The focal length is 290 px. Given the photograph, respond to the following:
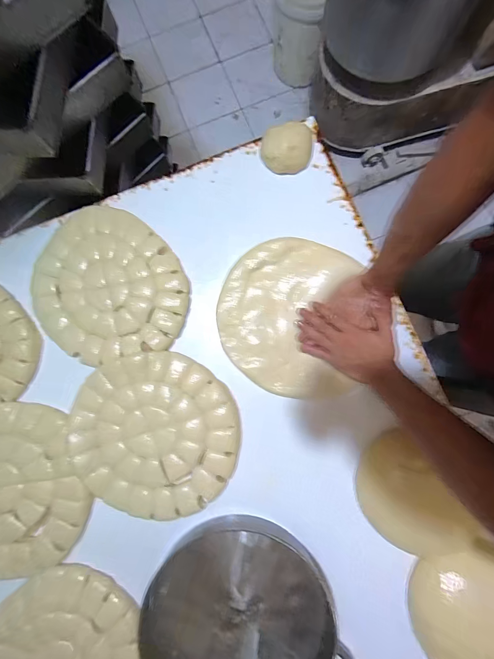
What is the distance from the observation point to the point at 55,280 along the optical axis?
0.561 meters

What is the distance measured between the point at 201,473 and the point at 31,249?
557 mm

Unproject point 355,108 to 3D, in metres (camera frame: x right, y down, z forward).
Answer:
(0.448, -0.910, 1.178)

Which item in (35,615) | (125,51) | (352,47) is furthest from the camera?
(125,51)

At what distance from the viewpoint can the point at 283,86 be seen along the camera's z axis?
4.853 ft

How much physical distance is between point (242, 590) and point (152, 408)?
0.362m

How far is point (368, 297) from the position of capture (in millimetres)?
509

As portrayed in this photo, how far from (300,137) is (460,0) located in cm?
79.8

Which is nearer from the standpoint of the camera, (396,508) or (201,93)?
(396,508)

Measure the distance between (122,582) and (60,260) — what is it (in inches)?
23.73

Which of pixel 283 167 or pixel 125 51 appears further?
pixel 125 51

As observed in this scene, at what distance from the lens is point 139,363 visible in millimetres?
532

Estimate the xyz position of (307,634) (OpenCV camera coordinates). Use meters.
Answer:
(0.107, 0.539, 0.506)

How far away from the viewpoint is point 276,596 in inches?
20.15

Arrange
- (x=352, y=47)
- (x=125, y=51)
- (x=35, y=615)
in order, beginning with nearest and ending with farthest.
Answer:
(x=35, y=615) < (x=352, y=47) < (x=125, y=51)

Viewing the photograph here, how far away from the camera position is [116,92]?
53.9cm

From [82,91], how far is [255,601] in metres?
0.962

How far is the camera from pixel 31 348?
54.7cm

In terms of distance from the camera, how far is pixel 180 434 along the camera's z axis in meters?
0.523

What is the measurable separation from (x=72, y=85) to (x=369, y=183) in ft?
4.277

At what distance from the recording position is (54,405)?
0.535 m

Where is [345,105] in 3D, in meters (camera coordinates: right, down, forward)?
(0.409, -0.929, 1.189)
